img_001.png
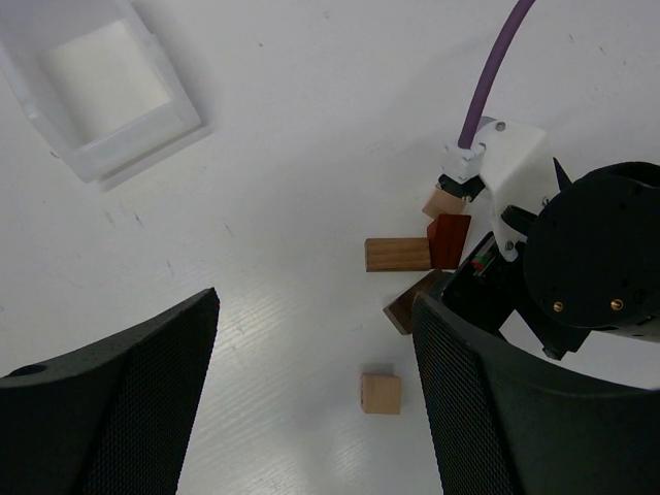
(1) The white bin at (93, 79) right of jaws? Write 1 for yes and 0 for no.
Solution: 0
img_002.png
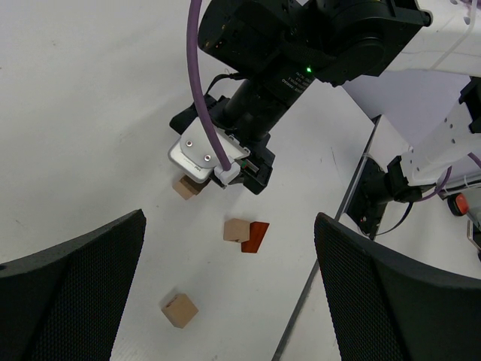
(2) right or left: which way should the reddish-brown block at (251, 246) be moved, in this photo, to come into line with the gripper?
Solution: left
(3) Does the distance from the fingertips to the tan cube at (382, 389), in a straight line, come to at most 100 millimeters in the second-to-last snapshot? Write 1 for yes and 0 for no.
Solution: 0
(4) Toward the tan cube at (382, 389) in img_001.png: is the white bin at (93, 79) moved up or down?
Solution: down
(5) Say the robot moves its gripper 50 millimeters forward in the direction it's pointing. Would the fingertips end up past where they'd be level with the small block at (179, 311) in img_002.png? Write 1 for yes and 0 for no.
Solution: 1
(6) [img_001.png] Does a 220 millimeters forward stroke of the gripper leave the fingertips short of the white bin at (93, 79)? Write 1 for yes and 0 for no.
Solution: 1
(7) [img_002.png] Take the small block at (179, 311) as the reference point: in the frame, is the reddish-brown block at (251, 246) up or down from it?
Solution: up
